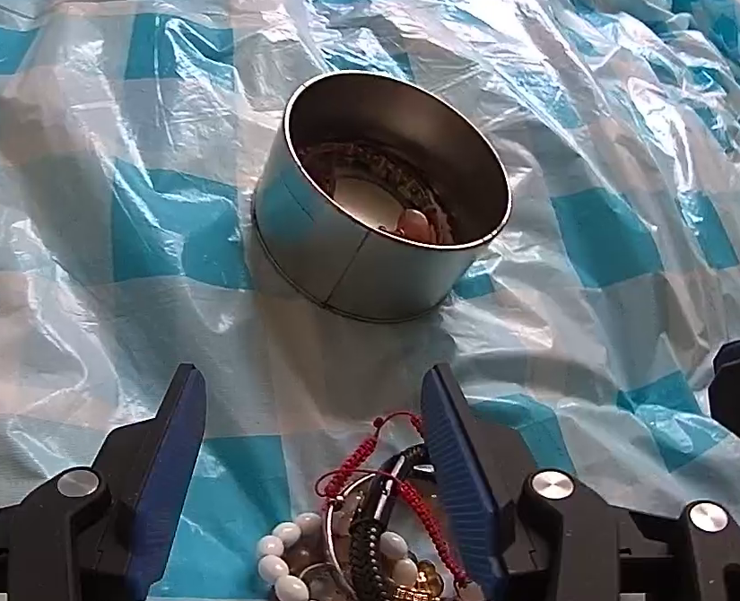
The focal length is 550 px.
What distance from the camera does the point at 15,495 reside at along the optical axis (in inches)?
4.87

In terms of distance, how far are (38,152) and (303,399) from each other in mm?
145

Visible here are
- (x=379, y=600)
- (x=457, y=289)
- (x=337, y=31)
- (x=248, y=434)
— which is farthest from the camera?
(x=337, y=31)

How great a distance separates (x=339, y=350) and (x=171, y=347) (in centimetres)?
6.2

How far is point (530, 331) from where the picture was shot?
9.53 inches

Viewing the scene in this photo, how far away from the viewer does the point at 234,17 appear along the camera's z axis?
0.278 m

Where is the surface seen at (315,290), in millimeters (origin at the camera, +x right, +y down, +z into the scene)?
(-21, -4, 212)

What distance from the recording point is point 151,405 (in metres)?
0.167

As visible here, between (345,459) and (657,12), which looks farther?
(657,12)

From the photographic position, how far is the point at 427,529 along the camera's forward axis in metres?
0.170

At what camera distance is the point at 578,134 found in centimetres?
32.1

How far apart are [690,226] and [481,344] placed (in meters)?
0.187

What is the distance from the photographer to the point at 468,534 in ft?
0.285

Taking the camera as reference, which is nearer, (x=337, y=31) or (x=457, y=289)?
(x=457, y=289)

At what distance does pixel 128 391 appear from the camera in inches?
6.53

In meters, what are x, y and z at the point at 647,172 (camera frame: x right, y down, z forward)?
(0.178, -0.075, 0.313)

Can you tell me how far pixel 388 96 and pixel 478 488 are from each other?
19.9 cm
